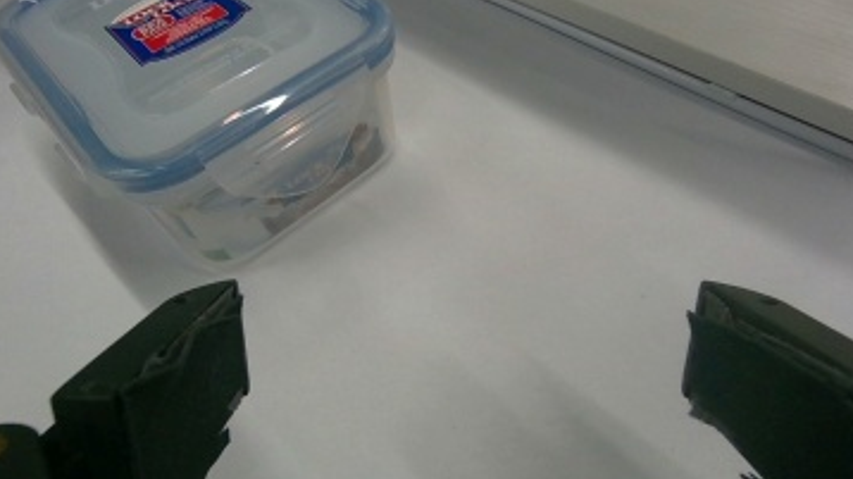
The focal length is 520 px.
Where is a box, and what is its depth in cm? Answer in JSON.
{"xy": [203, 98], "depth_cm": 13.9}
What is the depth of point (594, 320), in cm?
14.8
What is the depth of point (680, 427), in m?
0.129
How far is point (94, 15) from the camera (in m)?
0.164
